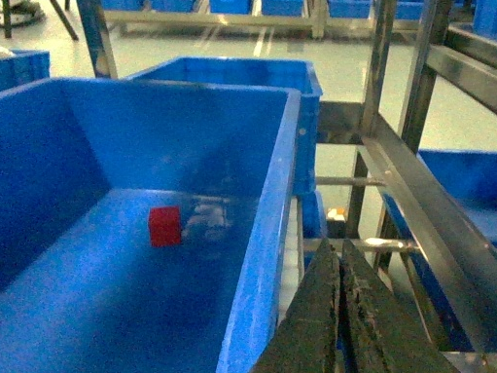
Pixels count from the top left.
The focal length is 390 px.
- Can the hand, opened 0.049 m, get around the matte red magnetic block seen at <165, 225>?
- Yes
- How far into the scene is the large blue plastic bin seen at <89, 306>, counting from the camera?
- 0.391 m
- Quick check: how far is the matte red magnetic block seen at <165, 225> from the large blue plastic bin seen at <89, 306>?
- 0.116 m
